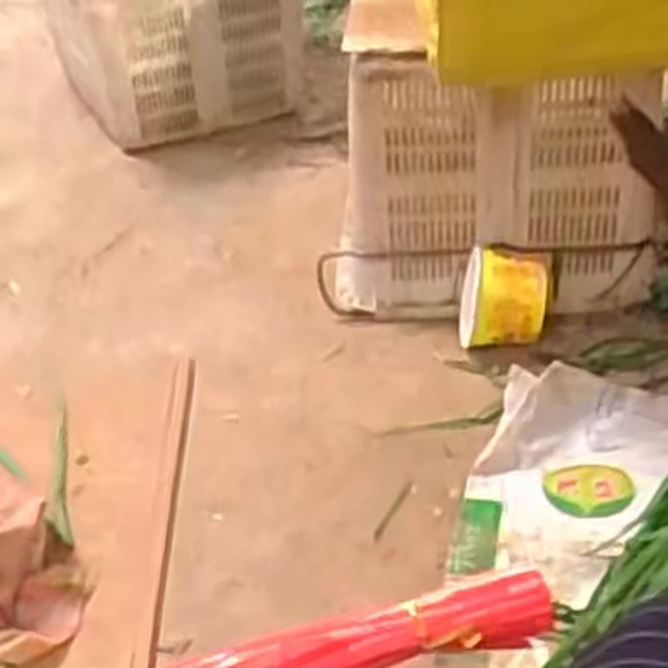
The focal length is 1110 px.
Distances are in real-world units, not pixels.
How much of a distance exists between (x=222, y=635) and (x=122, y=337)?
2.026ft

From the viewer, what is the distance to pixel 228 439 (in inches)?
53.36

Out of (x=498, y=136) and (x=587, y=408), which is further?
(x=498, y=136)

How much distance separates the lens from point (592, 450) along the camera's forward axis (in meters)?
1.328

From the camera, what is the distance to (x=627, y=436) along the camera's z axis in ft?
4.376

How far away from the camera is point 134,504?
2.243 feet

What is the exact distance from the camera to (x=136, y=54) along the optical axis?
2.012 metres

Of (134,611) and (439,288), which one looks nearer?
(134,611)

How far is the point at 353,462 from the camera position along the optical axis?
4.347ft

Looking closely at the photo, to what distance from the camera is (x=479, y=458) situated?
129.5 cm

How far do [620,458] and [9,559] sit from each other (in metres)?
0.873

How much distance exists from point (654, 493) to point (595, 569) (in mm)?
121

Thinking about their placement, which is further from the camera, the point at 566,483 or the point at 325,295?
the point at 325,295

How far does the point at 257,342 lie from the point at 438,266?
28.0 centimetres

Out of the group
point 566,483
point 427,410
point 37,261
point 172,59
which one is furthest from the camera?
point 172,59

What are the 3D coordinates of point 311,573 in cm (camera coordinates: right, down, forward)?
(-2.4, 25.3, 115.1)

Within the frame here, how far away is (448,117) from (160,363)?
0.505 meters

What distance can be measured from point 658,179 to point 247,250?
0.602 meters

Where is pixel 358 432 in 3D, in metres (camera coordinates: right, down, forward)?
(0.030, 0.124, 1.381)

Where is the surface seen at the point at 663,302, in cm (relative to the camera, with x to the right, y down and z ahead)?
(44.9, -4.0, 154.6)

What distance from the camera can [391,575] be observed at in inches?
45.19

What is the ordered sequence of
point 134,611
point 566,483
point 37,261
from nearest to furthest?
point 134,611, point 566,483, point 37,261

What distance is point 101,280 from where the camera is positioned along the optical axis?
1730 mm
